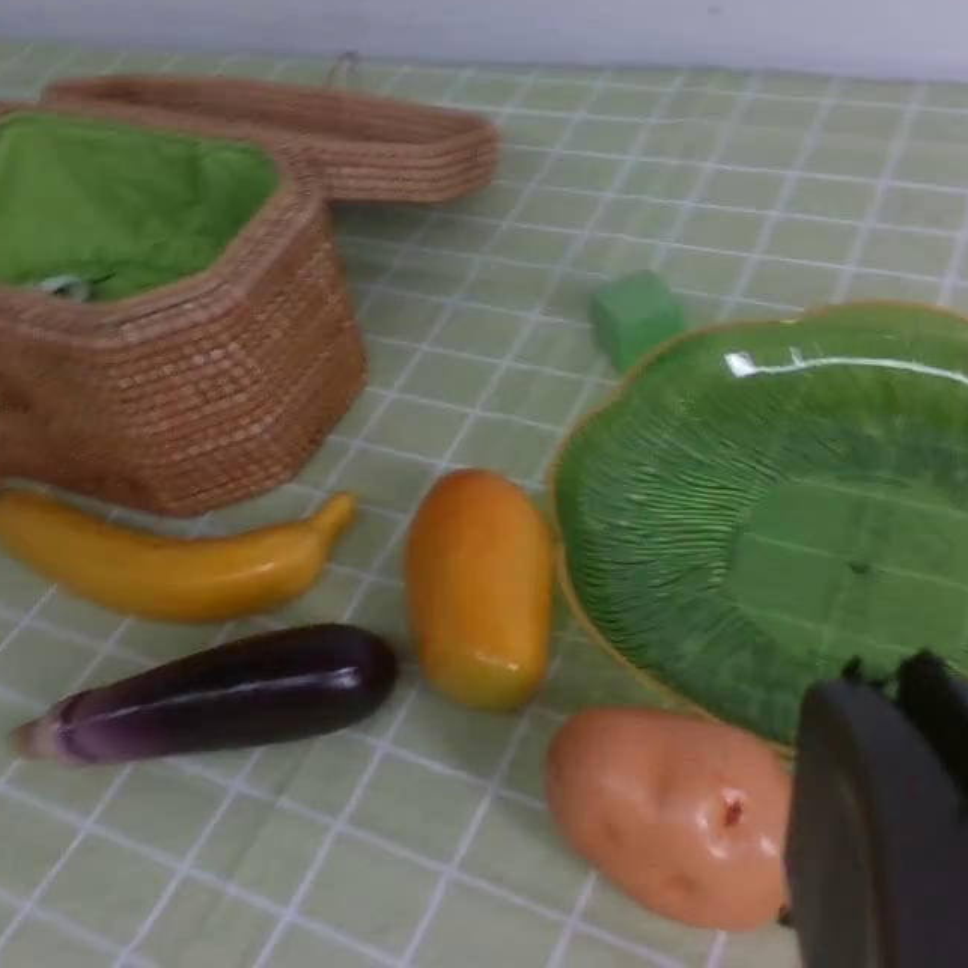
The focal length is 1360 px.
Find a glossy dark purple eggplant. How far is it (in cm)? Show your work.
Position in the image: (279, 687)
Opposite edges: (195, 653), (214, 750)
Size in the image = √((214 - 195)² + (750 - 653)²) = 99 px
Physical size ≈ 3.9 cm
Distance = focal length × physical size / size in the image = 1360 × 3.9 / 99 = 53.6 cm
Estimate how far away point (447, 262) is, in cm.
78.8
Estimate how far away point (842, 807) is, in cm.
9.2
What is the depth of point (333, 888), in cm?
51.1
